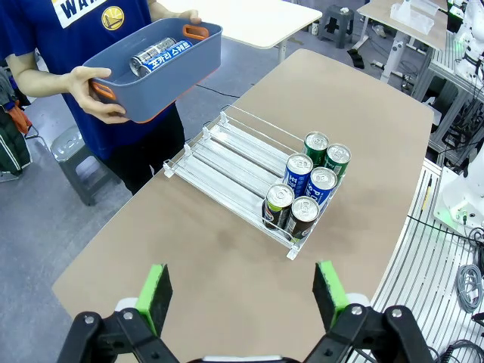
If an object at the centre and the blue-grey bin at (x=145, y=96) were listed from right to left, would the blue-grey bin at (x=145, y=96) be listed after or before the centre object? After.
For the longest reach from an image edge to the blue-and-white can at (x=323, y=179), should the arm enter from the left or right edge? Left.
